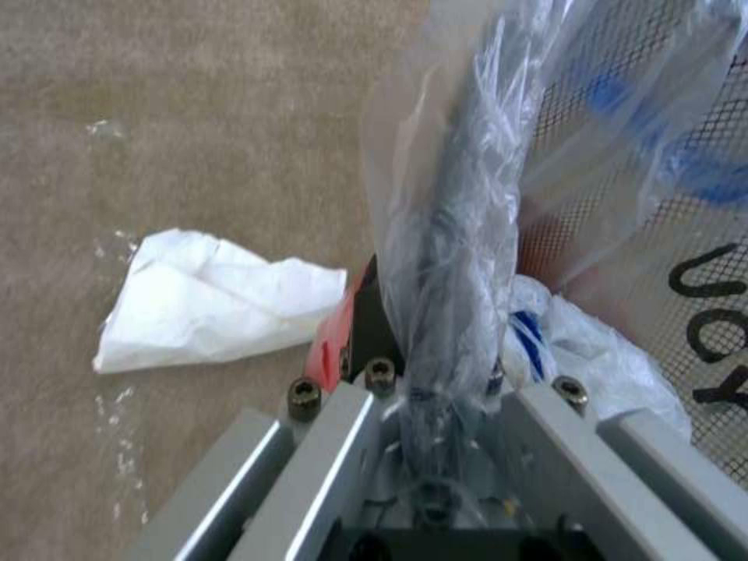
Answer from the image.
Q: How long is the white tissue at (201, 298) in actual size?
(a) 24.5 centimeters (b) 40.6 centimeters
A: (a) 24.5 centimeters
